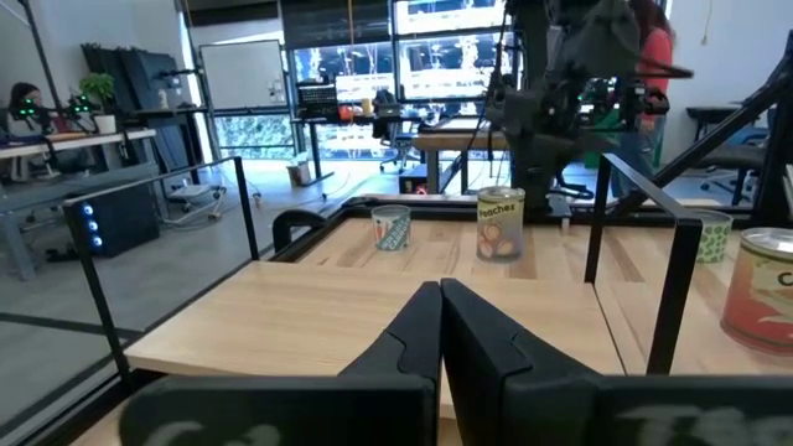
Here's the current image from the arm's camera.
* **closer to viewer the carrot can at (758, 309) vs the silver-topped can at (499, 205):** The carrot can
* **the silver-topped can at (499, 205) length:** 11 cm
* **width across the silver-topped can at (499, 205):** 6 cm
